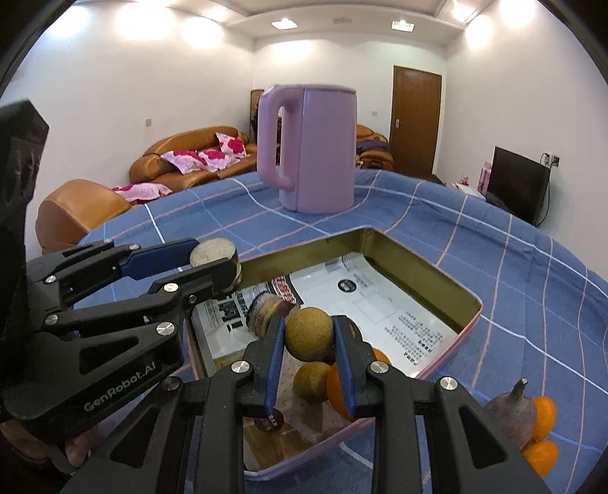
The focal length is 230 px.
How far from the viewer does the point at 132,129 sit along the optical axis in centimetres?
169.2

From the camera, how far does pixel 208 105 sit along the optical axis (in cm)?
265.7

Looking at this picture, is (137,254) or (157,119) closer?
(137,254)

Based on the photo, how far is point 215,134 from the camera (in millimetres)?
2676

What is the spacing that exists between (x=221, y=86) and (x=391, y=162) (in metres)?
2.899

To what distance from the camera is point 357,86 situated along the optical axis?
316.6 centimetres

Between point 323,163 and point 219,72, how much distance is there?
385.2 centimetres

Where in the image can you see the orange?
(336, 384)

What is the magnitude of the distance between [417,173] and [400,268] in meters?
4.380

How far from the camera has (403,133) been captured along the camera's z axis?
3.450 metres

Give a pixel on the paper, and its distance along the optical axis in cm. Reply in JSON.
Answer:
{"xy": [391, 304], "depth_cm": 21.1}

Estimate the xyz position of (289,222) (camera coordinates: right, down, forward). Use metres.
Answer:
(-0.026, -0.058, 0.347)

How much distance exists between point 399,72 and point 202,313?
457.1 cm

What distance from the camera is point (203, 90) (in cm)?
245.1

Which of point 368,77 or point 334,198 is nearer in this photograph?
point 334,198

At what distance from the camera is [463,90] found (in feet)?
6.698

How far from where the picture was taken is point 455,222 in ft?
1.024

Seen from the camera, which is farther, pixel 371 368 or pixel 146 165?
pixel 146 165

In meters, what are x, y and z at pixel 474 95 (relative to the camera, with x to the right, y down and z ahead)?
(2.092, -2.067, 1.757)
